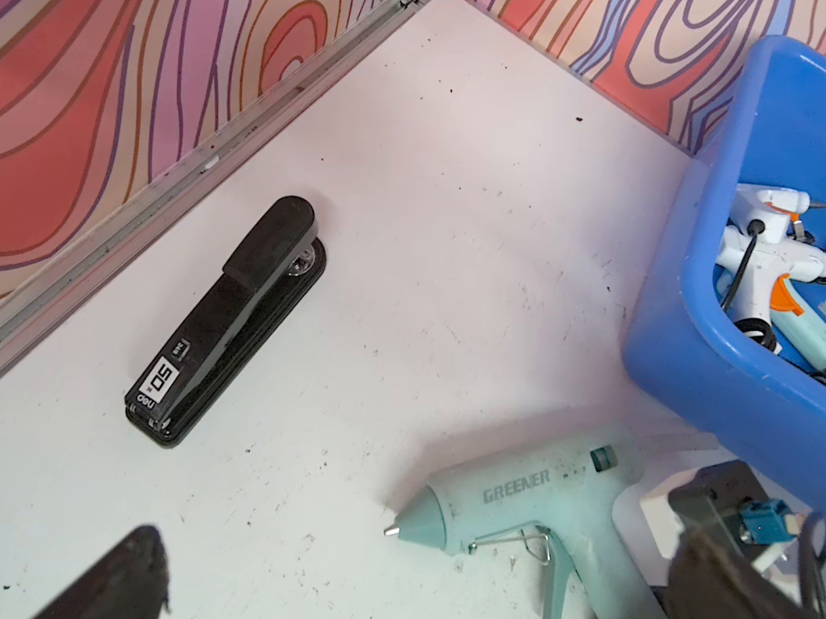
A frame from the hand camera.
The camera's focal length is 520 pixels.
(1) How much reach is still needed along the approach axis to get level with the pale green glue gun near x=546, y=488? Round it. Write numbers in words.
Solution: Fifteen centimetres
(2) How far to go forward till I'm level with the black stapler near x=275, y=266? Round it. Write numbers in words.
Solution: Twenty-one centimetres
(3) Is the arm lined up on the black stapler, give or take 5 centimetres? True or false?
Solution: False
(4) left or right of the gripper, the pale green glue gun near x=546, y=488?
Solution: Right
